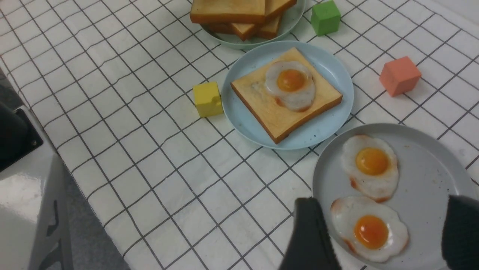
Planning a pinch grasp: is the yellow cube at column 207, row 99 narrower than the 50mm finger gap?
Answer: Yes.
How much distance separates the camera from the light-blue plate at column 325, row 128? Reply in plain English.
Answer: It's about 470mm away.
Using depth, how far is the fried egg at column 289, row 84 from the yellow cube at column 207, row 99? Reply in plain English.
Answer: 118mm or so.
